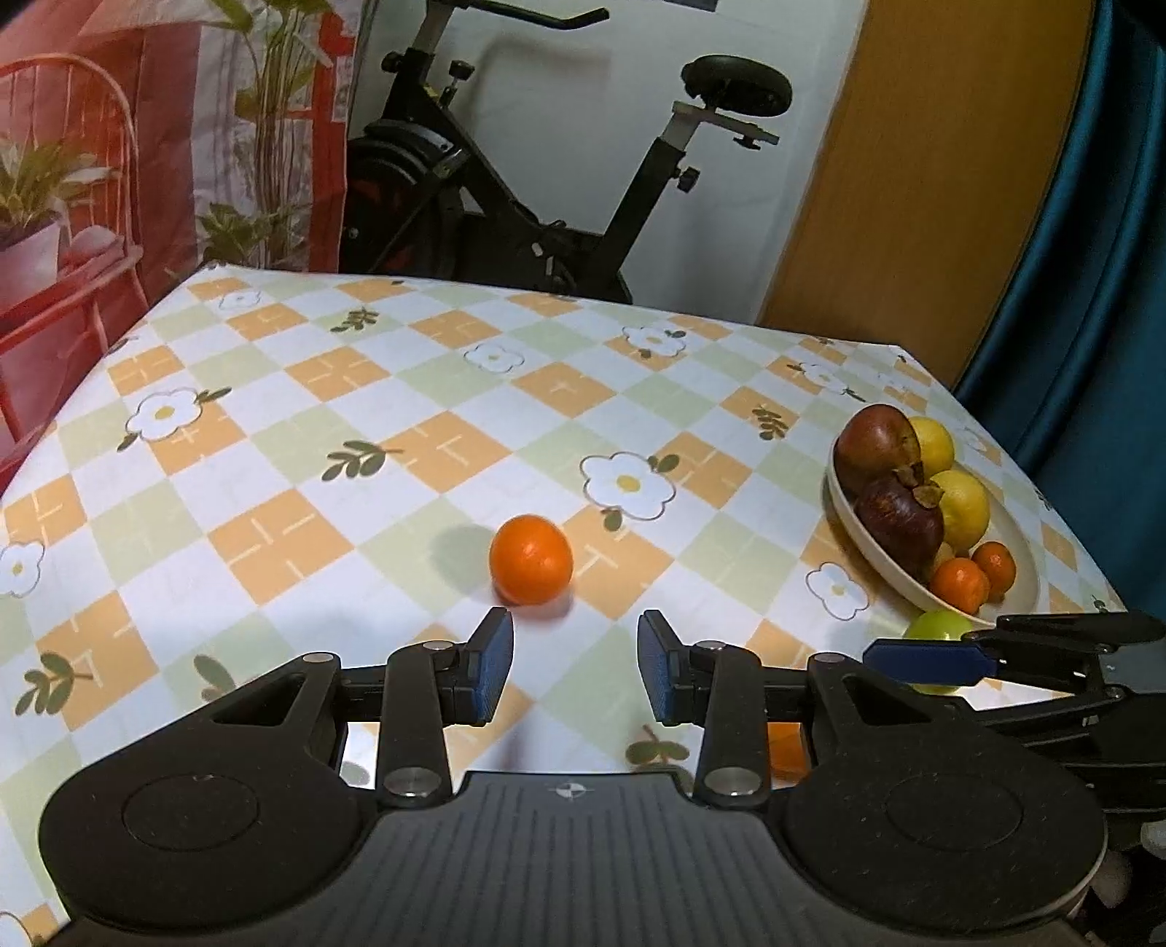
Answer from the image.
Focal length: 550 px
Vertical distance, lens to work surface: 19.9 cm
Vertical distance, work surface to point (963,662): 6.9 cm
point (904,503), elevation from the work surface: 5.3 cm
